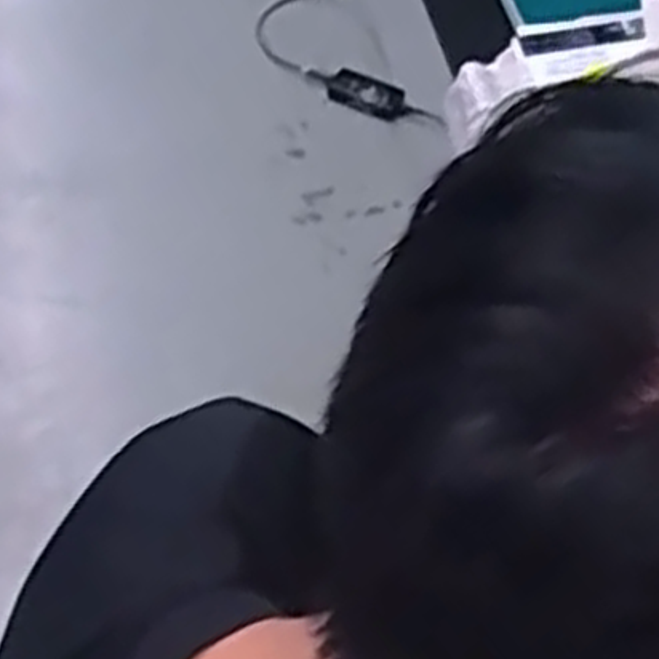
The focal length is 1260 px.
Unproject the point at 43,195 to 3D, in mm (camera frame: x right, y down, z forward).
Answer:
(-435, -202, 1876)

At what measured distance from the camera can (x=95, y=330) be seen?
179.9 cm

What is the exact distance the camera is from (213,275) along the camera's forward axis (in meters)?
1.860

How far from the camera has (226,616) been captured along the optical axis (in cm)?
44.0

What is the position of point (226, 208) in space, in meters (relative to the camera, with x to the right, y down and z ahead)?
(-0.161, -0.185, 1.926)

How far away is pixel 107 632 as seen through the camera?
439mm

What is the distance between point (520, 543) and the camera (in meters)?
0.283

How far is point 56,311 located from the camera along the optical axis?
1.792 metres

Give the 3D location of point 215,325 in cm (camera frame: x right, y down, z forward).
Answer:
(-17.2, -0.5, 185.9)

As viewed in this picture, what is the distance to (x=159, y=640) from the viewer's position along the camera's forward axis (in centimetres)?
43.3

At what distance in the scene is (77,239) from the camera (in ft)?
6.083

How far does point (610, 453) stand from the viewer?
278 millimetres
